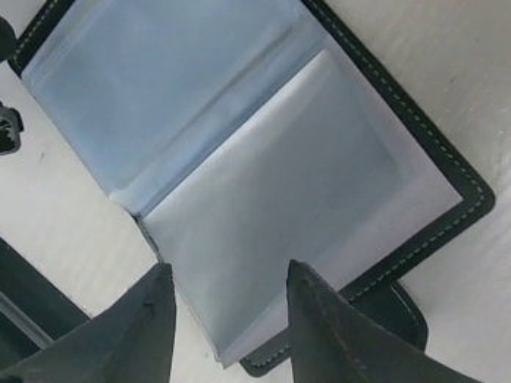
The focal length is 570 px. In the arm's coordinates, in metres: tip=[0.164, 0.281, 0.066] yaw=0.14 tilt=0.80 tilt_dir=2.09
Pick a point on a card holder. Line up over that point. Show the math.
Card holder: pixel (210, 90)
Going straight down, the gripper lands at: (286, 236)
Offset right in the picture ≈ -0.024 m
Offset up in the picture ≈ 0.050 m
Picture right, in the arm's axes = (cos(yaw), sin(yaw)) = (cos(0.14), sin(0.14)) = (0.990, 0.140)
Picture up, in the arm's axes = (-sin(yaw), cos(yaw)) = (-0.140, 0.990)
Move = offset right × picture right + offset up × picture up = -0.024 × (0.990, 0.140) + 0.050 × (-0.140, 0.990) = (-0.031, 0.046) m
New position = tip + move = (0.164, 0.281) + (-0.031, 0.046) = (0.133, 0.327) m
Length of the move = √((-0.031)² + 0.046²) = 0.055 m
Lined up before moving (within 0.02 m)? 0.055 ≥ 0.02, so no
